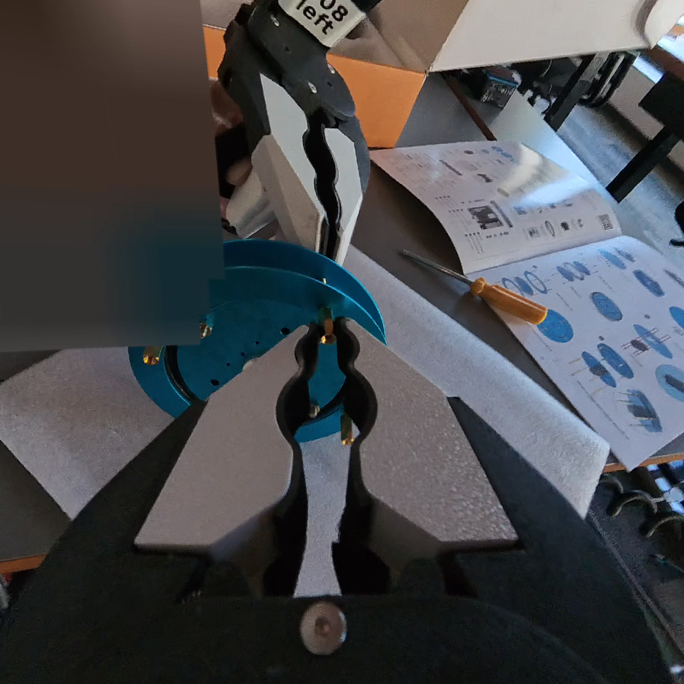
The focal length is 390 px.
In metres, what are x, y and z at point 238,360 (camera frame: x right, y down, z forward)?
(-0.046, 0.009, 0.170)

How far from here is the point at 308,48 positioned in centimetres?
23.0

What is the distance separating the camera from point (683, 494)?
1.182 metres

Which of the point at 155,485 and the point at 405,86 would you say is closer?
the point at 155,485

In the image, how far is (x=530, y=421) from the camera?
0.956ft

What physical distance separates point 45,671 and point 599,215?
2.039 feet

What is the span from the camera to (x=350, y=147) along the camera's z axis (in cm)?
22.4

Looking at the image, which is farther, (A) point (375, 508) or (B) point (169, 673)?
(A) point (375, 508)

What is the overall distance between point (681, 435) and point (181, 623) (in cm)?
43.4

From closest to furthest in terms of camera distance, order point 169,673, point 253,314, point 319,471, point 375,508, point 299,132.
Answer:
point 169,673, point 375,508, point 253,314, point 299,132, point 319,471

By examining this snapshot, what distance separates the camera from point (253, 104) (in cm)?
17.6

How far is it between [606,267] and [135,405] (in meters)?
0.491

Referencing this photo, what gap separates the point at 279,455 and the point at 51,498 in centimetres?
17.5

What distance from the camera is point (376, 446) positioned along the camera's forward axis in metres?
0.082

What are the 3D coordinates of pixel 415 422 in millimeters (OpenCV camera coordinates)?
(17, 19, 89)

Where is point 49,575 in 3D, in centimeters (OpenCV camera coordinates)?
(-4.5, 3.6, 5.7)

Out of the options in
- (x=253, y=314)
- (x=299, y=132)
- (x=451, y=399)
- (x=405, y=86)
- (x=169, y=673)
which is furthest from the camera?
(x=405, y=86)

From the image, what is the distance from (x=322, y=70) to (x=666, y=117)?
4.871 ft

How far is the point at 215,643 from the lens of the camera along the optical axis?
0.047m

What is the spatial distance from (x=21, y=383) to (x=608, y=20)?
0.642 metres

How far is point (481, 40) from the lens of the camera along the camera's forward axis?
425 mm

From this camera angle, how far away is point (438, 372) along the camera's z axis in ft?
0.964

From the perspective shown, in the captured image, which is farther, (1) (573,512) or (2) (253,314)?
(2) (253,314)
